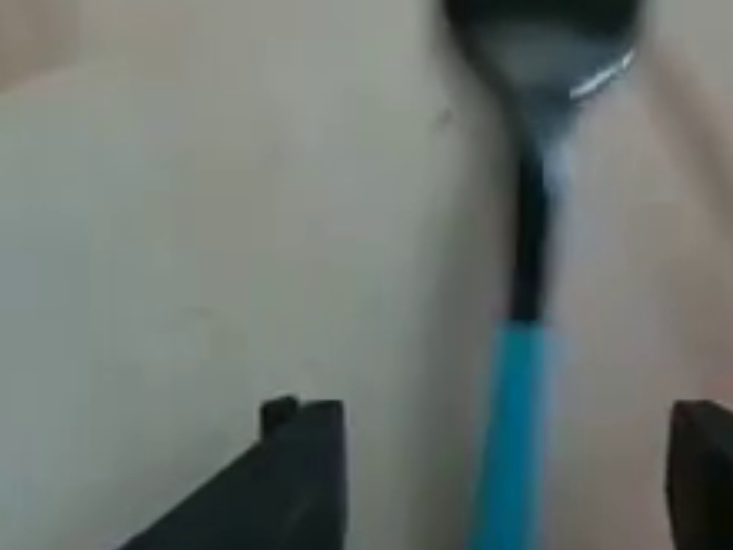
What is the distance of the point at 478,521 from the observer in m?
0.10

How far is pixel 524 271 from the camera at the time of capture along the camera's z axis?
0.11 metres

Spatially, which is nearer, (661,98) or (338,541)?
(338,541)

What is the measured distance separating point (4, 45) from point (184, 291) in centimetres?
3.2

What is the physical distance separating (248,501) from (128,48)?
0.06 meters

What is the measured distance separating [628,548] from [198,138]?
0.06 meters

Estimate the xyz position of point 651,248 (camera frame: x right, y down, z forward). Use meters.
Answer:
(0.030, -0.003, 0.114)

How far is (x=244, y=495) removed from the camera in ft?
0.27

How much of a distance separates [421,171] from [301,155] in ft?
0.04

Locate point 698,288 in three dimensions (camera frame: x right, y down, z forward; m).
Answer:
(0.035, 0.001, 0.113)

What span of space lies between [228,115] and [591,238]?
4.0 centimetres

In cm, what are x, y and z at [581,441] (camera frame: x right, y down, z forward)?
(2.2, 1.7, 10.8)

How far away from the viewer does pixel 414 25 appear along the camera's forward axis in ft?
0.39

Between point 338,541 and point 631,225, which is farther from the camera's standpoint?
point 631,225

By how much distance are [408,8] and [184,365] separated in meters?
0.04

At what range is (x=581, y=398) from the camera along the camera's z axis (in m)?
0.11

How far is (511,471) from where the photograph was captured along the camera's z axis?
0.10 metres

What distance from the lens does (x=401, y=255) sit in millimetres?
112

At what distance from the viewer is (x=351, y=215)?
0.11m

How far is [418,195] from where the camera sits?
0.373 feet
